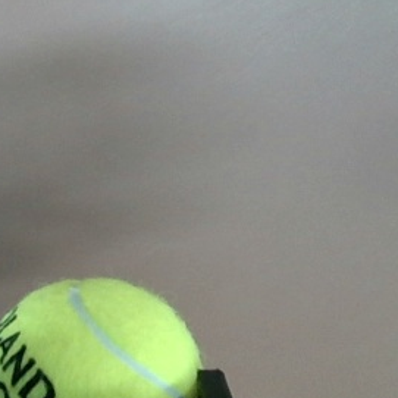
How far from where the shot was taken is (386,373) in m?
0.46

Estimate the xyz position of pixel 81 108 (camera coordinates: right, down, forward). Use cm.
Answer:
(-7.9, -6.2, 37.7)

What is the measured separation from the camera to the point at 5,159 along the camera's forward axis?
1.252 feet

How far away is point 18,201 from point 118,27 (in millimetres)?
140

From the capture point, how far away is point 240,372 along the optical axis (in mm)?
451

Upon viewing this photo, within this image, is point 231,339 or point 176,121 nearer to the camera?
point 176,121

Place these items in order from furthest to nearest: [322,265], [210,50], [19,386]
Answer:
[322,265] > [210,50] > [19,386]

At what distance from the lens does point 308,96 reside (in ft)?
1.28

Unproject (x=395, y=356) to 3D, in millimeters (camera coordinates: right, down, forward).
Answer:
(149, 120, 459)

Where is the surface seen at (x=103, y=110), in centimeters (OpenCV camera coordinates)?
(-6.5, -6.0, 37.9)

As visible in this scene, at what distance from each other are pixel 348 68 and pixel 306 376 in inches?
9.27

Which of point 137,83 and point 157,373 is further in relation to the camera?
point 137,83

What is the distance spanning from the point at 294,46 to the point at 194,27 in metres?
0.07

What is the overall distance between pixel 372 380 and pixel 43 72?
1.119 feet

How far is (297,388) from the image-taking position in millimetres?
460

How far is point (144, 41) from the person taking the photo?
1.208 feet

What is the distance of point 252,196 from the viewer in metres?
0.41

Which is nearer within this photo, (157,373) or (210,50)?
(157,373)

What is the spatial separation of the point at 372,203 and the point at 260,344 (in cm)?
13.4

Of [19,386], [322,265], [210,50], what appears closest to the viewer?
[19,386]

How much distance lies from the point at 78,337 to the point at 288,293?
0.31m

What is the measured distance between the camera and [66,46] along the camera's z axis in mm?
364

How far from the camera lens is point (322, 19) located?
376mm
